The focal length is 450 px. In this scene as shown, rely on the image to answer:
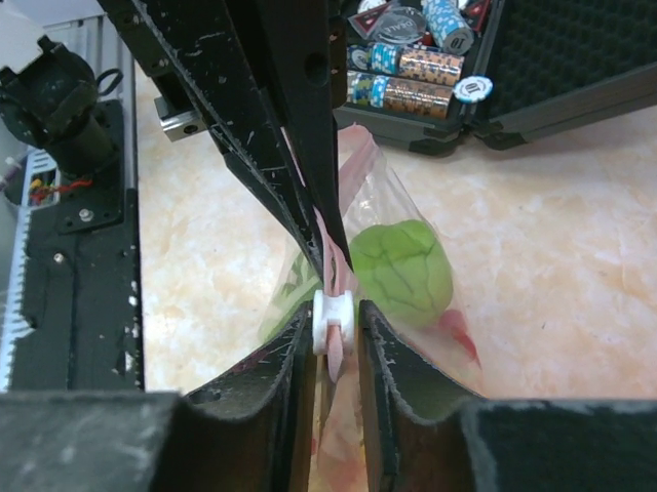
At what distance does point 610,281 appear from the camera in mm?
404

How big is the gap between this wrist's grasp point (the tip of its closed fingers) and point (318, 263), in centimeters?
2.1

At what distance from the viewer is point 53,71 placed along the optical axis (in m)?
0.422

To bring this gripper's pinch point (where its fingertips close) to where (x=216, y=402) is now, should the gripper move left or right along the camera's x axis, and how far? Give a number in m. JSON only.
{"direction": "left", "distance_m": 0.021}

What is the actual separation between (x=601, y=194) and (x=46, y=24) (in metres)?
0.808

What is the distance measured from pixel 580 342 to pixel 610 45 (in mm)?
276

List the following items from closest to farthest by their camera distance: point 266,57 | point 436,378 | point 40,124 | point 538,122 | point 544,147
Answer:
point 436,378, point 266,57, point 538,122, point 40,124, point 544,147

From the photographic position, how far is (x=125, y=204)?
0.508 metres

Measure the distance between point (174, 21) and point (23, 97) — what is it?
15.06 inches

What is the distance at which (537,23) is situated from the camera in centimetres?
49.6

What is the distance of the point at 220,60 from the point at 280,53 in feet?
0.055

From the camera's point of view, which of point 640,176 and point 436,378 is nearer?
point 436,378

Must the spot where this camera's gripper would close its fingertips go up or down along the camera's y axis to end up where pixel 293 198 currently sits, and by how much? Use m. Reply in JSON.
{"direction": "up", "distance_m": 0.037}

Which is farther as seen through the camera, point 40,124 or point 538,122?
point 40,124

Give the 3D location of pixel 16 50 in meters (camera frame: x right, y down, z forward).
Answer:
(-0.270, -0.170, 0.397)

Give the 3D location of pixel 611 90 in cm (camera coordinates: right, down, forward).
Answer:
(23.0, -12.7, 34.8)

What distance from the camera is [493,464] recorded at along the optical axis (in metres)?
0.030

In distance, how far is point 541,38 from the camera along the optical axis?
0.475 metres

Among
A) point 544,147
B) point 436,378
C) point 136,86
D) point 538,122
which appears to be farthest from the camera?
point 136,86

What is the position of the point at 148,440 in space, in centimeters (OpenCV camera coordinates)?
(-1.3, 1.4, 3.2)

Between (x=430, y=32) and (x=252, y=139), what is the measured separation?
1.513 ft

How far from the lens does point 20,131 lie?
442mm

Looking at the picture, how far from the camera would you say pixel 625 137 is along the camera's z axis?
1.596 ft

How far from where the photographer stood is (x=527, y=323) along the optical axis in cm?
39.3

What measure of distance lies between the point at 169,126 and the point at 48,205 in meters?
0.418

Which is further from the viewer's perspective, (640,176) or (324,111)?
(640,176)

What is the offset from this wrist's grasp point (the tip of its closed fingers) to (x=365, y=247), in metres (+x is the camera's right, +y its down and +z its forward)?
(0.013, -0.021, 0.045)
